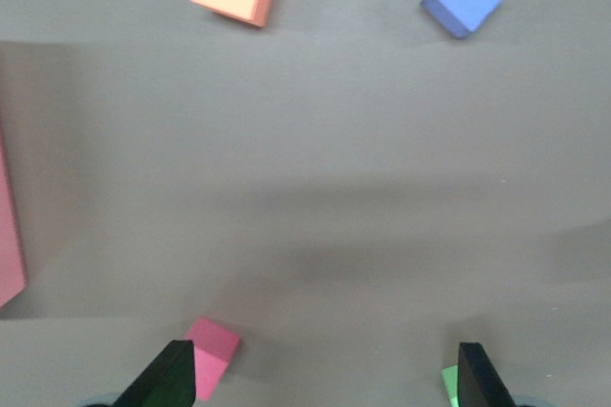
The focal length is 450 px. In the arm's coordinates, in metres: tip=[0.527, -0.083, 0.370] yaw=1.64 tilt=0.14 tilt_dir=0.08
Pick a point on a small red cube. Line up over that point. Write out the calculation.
Small red cube: pixel (211, 354)
Going straight down, the gripper lands at: (346, 162)
Gap right in the picture ≈ -0.162 m
Gap up in the picture ≈ -0.212 m
Picture right, in the arm's axes = (cos(yaw), sin(yaw)) = (cos(1.64), sin(1.64)) = (-0.069, 0.998)
Picture up, in the arm's axes = (-sin(yaw), cos(yaw)) = (-0.998, -0.069)
Move = gap right × picture right + gap up × picture up = -0.162 × (-0.069, 0.998) + (-0.212) × (-0.998, -0.069) = (0.223, -0.147) m
Goal = tip + move = (0.527, -0.083) + (0.223, -0.147) = (0.750, -0.230) m
Length of the move = √(0.223² + (-0.147)²) = 0.267 m
Lined up before moving (within 0.02 m)? 0.267 ≥ 0.02, so no
